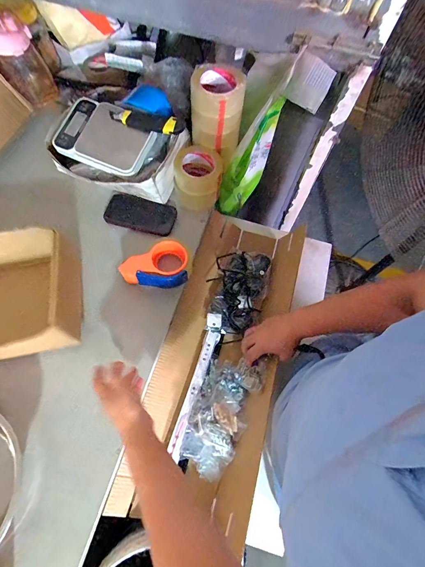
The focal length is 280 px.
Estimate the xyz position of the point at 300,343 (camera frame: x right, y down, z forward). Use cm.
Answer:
(17.4, 11.9, 56.1)

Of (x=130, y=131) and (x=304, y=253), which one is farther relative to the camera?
(x=304, y=253)

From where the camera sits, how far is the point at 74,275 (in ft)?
2.031

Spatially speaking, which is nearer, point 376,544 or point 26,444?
point 376,544

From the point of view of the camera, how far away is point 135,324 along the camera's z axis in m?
0.606

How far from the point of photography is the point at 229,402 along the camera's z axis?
59.0 cm

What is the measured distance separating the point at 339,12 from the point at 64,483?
0.918 meters

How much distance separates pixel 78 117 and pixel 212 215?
1.264 ft

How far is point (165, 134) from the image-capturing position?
2.101 feet

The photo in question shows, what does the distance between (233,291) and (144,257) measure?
0.732 feet

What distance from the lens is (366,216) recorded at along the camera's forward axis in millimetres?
990

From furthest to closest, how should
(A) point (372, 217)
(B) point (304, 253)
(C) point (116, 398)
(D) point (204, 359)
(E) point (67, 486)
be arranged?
(A) point (372, 217) → (B) point (304, 253) → (D) point (204, 359) → (E) point (67, 486) → (C) point (116, 398)

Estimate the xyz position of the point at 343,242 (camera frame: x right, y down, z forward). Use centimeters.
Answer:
(57.4, -17.8, 125.2)

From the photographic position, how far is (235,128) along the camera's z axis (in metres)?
0.650

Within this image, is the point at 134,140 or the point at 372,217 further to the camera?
the point at 372,217

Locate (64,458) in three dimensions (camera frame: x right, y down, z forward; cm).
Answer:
(-25.8, 30.3, 49.5)

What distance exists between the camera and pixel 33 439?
508mm

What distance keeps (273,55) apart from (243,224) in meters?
0.366

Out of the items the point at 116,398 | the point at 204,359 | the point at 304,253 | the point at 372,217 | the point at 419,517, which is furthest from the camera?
the point at 372,217

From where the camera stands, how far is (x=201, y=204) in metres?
0.687

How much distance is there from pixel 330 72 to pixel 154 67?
0.499m

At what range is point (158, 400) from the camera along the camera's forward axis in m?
0.577

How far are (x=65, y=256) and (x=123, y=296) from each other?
0.162 metres
